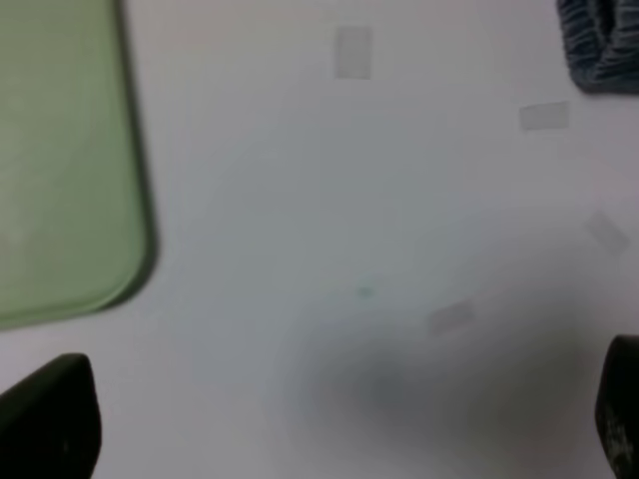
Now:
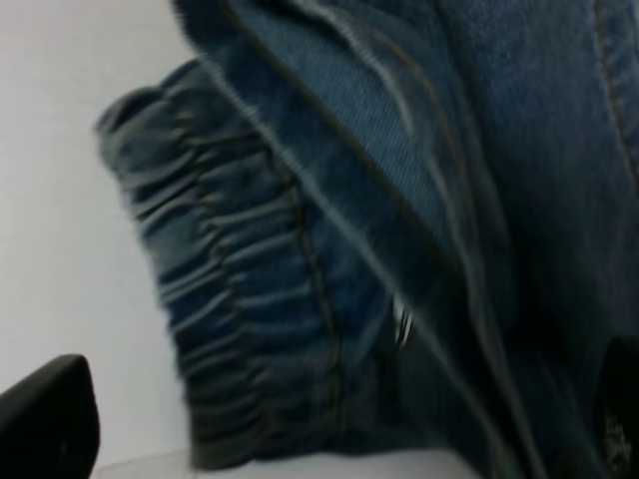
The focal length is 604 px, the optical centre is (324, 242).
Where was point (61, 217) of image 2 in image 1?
out of view
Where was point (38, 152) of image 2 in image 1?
out of view
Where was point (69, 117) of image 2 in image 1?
out of view
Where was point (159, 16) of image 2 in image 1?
out of view
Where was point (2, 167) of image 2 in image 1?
out of view
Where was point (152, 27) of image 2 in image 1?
out of view
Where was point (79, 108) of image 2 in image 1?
out of view
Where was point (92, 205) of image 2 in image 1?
out of view
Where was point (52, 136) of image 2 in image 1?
out of view
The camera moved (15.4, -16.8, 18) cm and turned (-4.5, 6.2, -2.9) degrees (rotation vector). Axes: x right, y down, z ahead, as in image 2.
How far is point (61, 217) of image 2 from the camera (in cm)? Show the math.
Same point in image 1: out of view, so can't triangulate
Depth: about 16.2 cm
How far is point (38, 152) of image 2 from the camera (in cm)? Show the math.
Same point in image 1: out of view, so can't triangulate
Depth: about 16.0 cm
